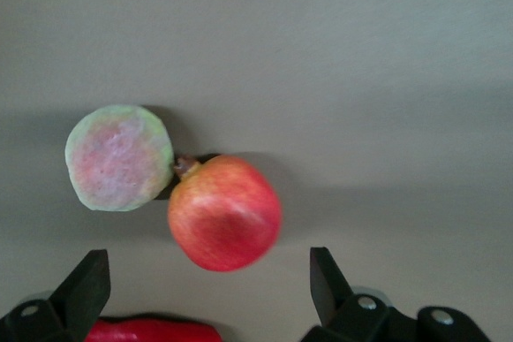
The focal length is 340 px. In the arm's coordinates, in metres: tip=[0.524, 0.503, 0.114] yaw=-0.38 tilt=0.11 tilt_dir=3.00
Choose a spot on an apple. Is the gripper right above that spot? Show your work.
Apple: pixel (224, 214)
Where the gripper would land: (224, 212)
Gap right in the image ≈ 0.001 m
Gap up in the image ≈ -0.002 m
Image right, in the arm's axes = (cos(yaw), sin(yaw)) = (cos(-0.38), sin(-0.38)) = (0.929, -0.371)
Image up, in the arm's axes = (-sin(yaw), cos(yaw)) = (0.371, 0.929)
Move = gap right × image right + gap up × image up = 0.001 × (0.929, -0.371) + (-0.002) × (0.371, 0.929) = (0.000, -0.002) m
Target = tip + move = (0.524, 0.503) + (0.000, -0.002) = (0.524, 0.501) m
Distance to move = √(0.000² + (-0.002)²) = 0.002 m
Lined up (within 0.02 m)? 0.002 < 0.02, so yes
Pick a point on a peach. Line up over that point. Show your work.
Peach: pixel (118, 156)
Where the gripper would land: (224, 212)
Gap right in the image ≈ -0.067 m
Gap up in the image ≈ 0.036 m
Image right, in the arm's axes = (cos(yaw), sin(yaw)) = (cos(-0.38), sin(-0.38)) = (0.929, -0.371)
Image up, in the arm's axes = (-sin(yaw), cos(yaw)) = (0.371, 0.929)
Move = gap right × image right + gap up × image up = -0.067 × (0.929, -0.371) + 0.036 × (0.371, 0.929) = (-0.049, 0.058) m
Target = tip + move = (0.524, 0.503) + (-0.049, 0.058) = (0.475, 0.561) m
Distance to move = √((-0.049)² + 0.058²) = 0.076 m
Lined up already (within 0.02 m)? 0.076 ≥ 0.02, so no
